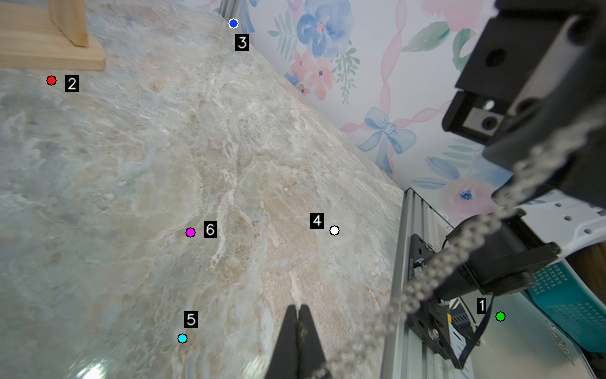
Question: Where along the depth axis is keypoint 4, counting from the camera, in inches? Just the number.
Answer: 12.2

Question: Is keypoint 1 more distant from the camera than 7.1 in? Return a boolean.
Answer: True

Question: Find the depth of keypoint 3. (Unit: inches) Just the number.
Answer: 25.8

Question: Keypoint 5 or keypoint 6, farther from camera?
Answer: keypoint 6

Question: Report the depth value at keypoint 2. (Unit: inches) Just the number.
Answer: 8.4

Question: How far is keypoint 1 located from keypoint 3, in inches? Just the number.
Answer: 38.2

